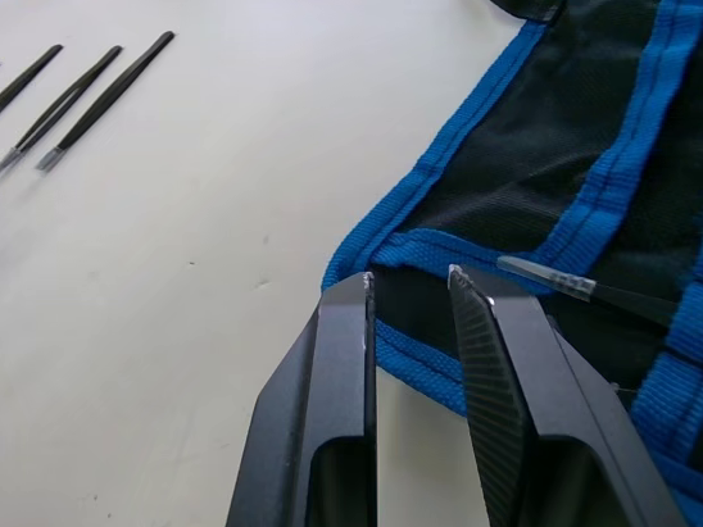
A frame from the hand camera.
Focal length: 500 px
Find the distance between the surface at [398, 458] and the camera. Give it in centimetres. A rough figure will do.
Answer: 11 cm or so.
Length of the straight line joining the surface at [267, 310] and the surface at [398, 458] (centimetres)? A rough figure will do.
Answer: Somewhere around 6 cm.
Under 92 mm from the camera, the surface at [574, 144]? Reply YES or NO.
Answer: NO
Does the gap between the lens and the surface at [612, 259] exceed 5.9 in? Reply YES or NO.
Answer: NO
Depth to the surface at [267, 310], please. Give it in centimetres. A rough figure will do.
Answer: The surface at [267, 310] sits about 16 cm away.
